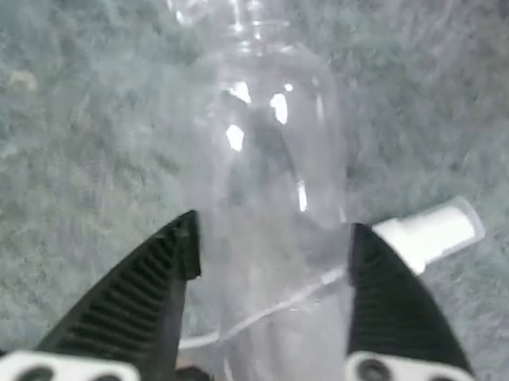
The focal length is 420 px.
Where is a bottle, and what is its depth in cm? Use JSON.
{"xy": [243, 145], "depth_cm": 14.2}
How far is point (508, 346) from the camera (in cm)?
19.7
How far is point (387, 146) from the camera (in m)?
0.15
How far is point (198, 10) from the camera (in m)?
0.13
